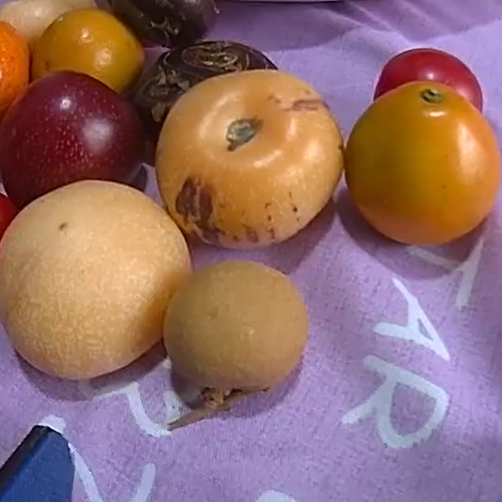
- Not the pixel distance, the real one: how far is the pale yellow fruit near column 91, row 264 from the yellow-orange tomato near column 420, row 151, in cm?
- 7.2 cm
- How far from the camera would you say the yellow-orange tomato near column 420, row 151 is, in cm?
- 12.0 cm
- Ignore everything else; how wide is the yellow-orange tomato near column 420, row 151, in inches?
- 1.4 in
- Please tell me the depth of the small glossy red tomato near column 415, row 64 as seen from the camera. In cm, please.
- 15.1 cm
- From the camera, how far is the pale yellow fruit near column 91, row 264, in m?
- 0.105 m
